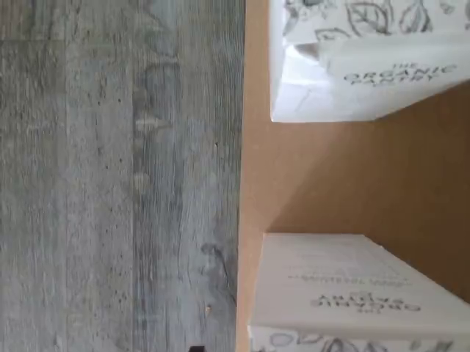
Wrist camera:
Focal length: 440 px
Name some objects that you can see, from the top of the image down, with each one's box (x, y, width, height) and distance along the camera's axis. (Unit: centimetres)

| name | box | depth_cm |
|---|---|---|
| brown cardboard sheet | [236, 0, 234, 352] | 28.6 |
| white paper box | [270, 0, 200, 122] | 11.2 |
| white paper box | [249, 234, 221, 118] | 13.8 |

